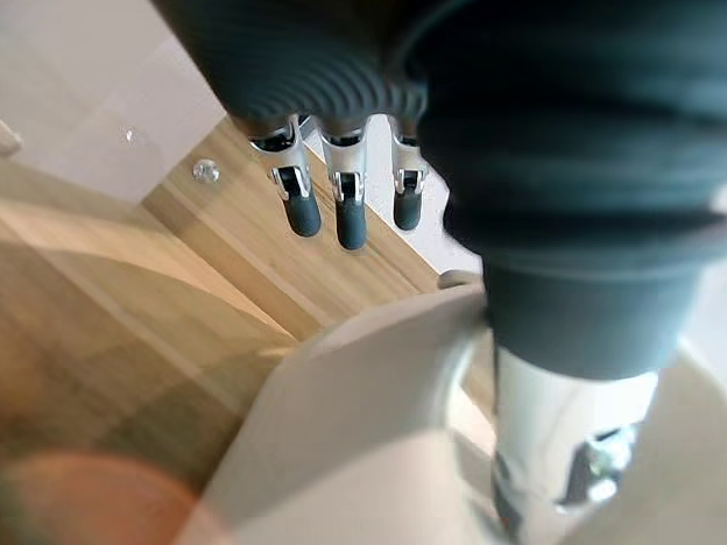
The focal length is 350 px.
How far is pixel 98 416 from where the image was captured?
60 millimetres

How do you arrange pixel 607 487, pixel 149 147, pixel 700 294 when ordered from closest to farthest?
pixel 607 487, pixel 149 147, pixel 700 294

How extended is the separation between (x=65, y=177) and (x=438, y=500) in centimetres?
17.0

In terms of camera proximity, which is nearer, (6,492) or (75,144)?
(6,492)

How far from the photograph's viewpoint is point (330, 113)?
0.084 m

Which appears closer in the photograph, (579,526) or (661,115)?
(661,115)

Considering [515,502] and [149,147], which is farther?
[149,147]

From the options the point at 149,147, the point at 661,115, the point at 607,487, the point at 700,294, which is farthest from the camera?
the point at 700,294

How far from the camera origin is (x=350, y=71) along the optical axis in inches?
2.78

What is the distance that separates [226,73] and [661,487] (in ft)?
0.458

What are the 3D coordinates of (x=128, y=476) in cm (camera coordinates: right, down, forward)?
(-4.0, 3.5, 5.8)

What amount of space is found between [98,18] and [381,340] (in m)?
0.196

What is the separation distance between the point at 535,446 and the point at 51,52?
0.229 metres

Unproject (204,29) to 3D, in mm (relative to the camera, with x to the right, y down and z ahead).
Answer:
(-30, -46, 68)

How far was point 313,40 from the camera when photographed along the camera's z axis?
66 mm

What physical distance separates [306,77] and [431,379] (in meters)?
0.067

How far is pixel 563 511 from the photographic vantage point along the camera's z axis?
0.205ft

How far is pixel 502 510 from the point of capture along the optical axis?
0.063 m

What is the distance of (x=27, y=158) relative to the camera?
0.145m

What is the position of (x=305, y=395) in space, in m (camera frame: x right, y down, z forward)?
(-0.012, 0.027, 0.075)

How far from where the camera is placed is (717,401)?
0.090 meters

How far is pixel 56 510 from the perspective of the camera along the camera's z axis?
0.049 metres

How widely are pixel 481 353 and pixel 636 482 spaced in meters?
0.074
